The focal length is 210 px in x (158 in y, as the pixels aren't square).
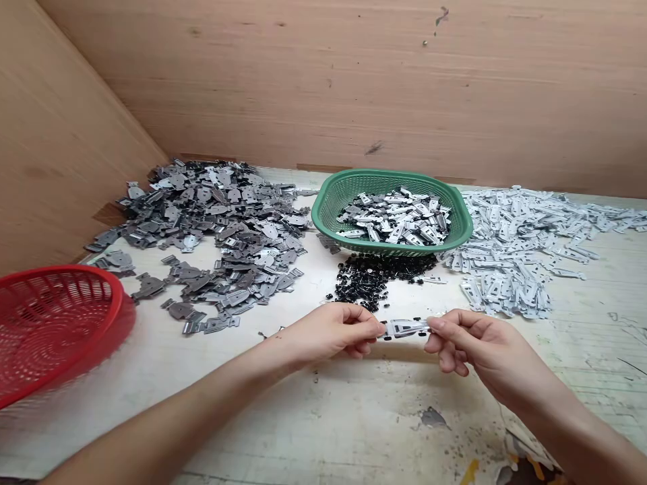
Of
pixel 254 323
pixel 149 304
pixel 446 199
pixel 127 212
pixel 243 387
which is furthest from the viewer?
pixel 127 212

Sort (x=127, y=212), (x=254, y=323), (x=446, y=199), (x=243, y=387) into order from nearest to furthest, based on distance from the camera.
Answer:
(x=243, y=387) < (x=254, y=323) < (x=446, y=199) < (x=127, y=212)

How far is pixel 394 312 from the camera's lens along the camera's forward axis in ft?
1.02

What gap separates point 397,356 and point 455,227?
11.10 inches

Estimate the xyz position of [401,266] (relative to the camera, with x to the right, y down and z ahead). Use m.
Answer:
(0.132, 0.055, 0.348)

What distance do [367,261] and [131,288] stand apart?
37.5 cm

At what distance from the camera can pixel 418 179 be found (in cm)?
43.8

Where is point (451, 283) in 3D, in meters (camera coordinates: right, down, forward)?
(0.215, 0.091, 0.333)

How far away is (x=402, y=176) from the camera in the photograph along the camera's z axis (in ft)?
1.47

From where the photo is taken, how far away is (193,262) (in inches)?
15.74

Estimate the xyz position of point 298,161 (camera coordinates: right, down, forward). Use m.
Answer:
(-0.051, -0.234, 0.468)

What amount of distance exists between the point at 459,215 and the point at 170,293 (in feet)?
1.64

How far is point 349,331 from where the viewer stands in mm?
208

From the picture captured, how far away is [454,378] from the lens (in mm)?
245

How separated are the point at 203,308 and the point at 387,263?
11.60 inches

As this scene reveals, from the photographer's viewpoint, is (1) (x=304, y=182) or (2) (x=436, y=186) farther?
(1) (x=304, y=182)

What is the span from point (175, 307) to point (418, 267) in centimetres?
38.2

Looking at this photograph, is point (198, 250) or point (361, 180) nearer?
point (198, 250)

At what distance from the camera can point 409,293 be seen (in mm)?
326

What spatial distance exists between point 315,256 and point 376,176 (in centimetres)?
27.5

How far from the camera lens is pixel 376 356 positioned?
273 millimetres

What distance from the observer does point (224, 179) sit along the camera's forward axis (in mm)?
454

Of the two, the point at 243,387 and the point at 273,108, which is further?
the point at 273,108
